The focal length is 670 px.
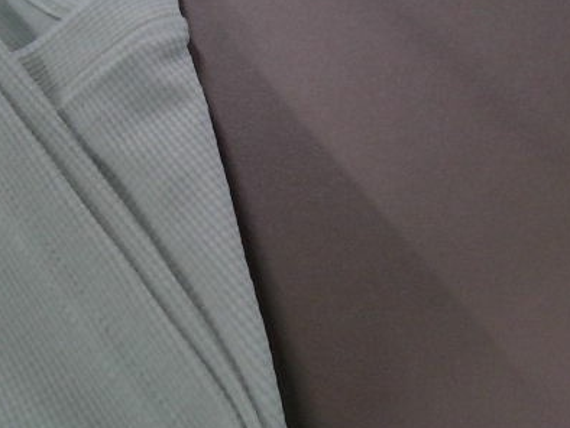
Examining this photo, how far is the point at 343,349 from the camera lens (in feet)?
0.622

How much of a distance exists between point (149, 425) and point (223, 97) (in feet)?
0.300

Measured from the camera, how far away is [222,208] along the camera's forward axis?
18.4 centimetres

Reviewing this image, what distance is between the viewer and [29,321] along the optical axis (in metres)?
0.182

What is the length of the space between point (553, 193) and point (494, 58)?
1.53 inches

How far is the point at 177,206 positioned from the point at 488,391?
0.097m

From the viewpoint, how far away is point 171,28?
0.188 m

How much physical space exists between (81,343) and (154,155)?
5.5cm

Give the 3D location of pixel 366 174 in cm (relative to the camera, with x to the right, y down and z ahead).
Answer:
(2.2, -1.1, 18.8)

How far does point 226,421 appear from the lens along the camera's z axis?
0.167 meters

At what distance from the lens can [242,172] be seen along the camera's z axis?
0.191 metres

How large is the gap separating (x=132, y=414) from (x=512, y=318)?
103 millimetres

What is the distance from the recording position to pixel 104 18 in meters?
0.190

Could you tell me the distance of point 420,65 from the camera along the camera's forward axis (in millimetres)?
186

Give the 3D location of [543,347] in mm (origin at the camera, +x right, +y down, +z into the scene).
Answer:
(68, 35, 185)

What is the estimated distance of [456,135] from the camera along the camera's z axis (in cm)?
18.5

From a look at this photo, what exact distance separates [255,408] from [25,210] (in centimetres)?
8.5

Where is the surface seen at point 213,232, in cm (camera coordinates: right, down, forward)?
(-2.0, 0.5, 18.2)
